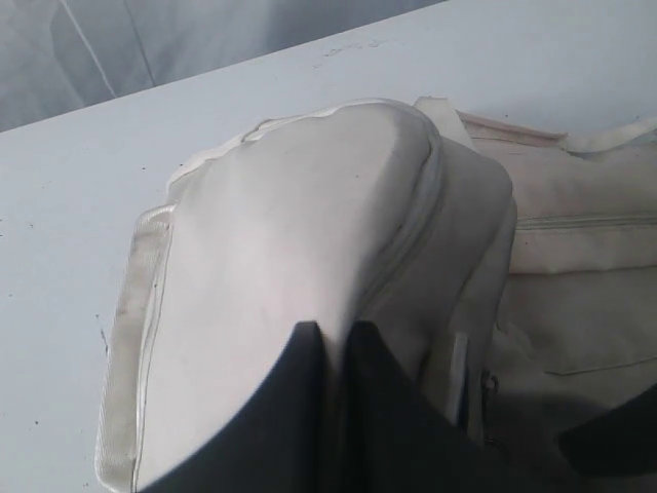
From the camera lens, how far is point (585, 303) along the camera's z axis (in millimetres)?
330

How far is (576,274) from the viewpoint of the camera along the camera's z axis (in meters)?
0.343

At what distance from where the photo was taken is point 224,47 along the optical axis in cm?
60.8

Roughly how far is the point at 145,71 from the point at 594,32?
0.499 meters

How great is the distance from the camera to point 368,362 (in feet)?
0.309

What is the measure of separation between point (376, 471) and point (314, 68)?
1.679 ft

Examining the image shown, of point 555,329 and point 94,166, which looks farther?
point 94,166

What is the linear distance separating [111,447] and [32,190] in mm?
255

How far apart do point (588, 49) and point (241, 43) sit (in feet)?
1.255

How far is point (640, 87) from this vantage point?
0.479 m

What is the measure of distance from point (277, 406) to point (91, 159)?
455mm

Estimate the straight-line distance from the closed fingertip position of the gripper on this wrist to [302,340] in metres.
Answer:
0.019

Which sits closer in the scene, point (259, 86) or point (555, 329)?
point (555, 329)

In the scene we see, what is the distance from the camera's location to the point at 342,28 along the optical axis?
647 mm

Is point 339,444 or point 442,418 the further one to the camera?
point 339,444

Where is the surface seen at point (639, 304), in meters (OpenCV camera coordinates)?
(0.200, 0.052, 0.327)

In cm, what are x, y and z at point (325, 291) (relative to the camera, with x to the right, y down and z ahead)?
(0.0, 1.6, 12.0)

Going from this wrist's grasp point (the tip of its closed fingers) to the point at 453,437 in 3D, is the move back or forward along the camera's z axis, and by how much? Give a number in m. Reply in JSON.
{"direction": "back", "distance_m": 0.048}

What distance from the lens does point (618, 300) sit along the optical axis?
329mm

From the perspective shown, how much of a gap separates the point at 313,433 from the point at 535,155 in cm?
38.6

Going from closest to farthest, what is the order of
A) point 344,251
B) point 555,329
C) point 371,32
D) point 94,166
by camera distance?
point 344,251 < point 555,329 < point 94,166 < point 371,32

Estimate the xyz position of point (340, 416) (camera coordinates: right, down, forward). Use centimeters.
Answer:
(0.3, 4.0, 10.7)

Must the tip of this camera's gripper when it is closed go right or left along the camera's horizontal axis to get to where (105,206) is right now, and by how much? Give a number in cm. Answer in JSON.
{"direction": "left", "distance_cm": 19.3}

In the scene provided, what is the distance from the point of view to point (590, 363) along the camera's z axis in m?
0.309

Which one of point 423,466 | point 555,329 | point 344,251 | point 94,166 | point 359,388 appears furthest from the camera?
point 94,166

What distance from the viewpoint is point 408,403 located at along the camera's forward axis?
0.266 ft

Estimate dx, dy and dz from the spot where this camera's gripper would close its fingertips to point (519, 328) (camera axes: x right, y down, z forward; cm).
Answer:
(12.1, 3.5, 20.5)
